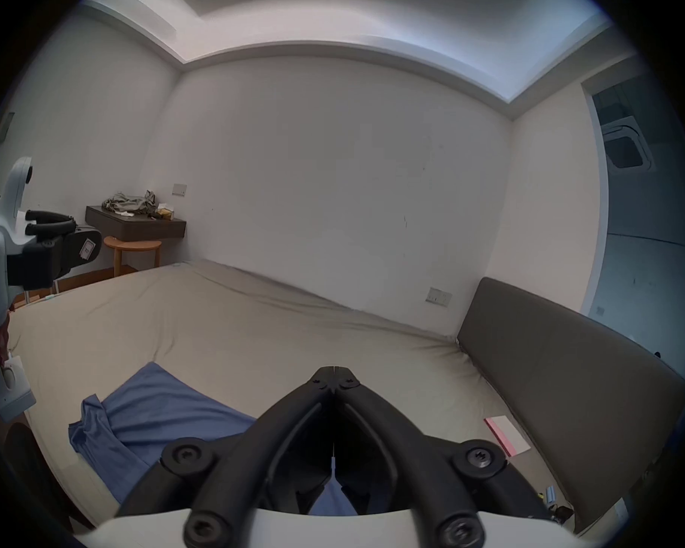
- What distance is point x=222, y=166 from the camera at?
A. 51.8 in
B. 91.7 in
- A
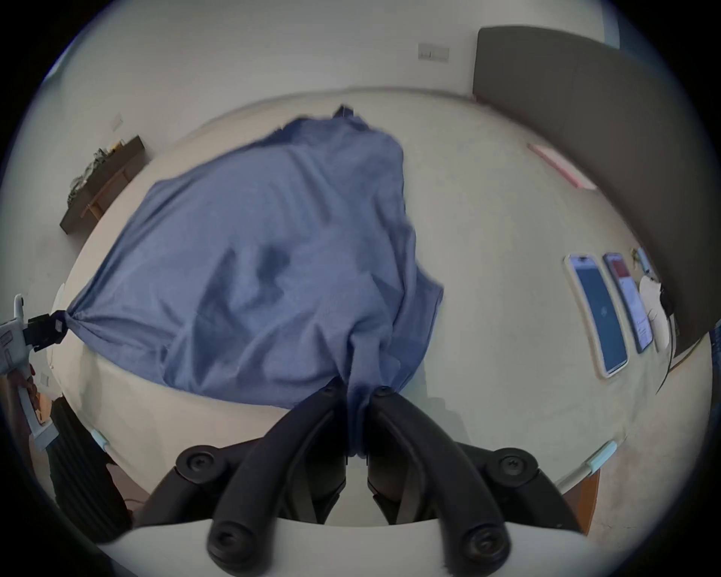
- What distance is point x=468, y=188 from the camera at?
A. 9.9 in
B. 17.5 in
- A
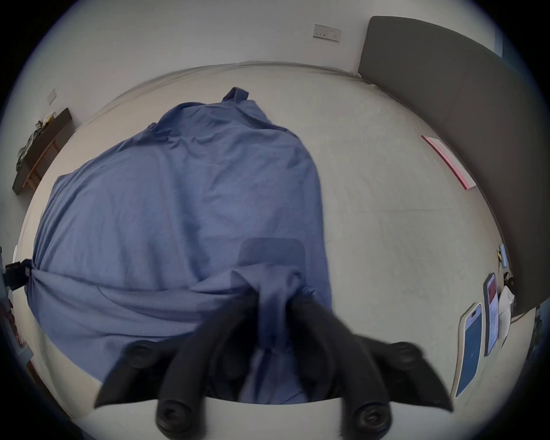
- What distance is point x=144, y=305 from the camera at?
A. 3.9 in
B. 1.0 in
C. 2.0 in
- A
